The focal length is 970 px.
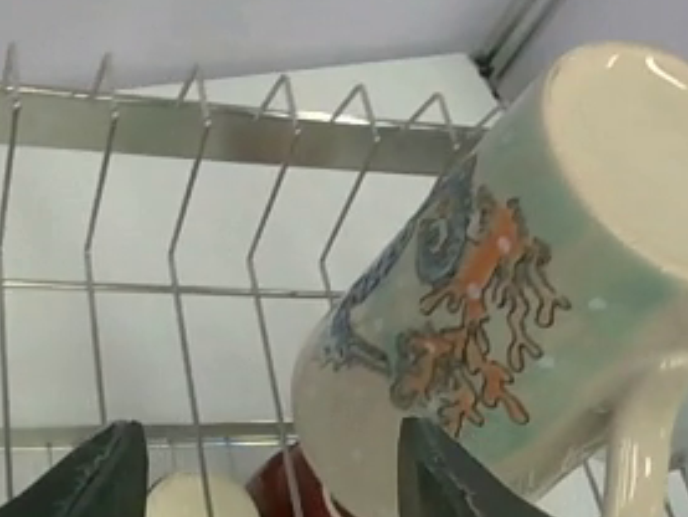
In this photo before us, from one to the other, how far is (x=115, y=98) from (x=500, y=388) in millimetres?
163

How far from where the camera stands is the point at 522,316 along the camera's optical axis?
230 mm

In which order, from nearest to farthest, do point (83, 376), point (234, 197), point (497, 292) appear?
1. point (497, 292)
2. point (83, 376)
3. point (234, 197)

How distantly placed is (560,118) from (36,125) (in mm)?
179

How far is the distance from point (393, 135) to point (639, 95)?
0.140m

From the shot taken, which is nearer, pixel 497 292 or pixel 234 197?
pixel 497 292

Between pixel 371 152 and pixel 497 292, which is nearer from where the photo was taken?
pixel 497 292

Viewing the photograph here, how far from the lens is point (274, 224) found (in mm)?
799

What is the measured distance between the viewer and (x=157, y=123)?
333 mm

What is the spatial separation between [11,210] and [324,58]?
0.365m

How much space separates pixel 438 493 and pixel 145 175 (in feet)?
2.267

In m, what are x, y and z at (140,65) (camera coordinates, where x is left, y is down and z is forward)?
(0.175, -0.164, 0.830)

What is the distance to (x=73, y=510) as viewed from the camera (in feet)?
0.330

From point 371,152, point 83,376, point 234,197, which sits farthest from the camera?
point 234,197

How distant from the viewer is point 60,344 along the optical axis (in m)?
0.664

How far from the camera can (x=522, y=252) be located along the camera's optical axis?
0.224 metres

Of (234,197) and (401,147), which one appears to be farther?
(234,197)

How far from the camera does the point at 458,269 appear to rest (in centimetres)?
24.0

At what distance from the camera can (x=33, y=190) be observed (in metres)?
0.728

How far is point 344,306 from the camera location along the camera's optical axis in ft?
0.968

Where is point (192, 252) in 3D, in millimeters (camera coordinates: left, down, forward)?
(119, -4, 752)

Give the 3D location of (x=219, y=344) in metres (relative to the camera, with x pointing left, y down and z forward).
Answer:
(0.093, 0.064, 0.716)
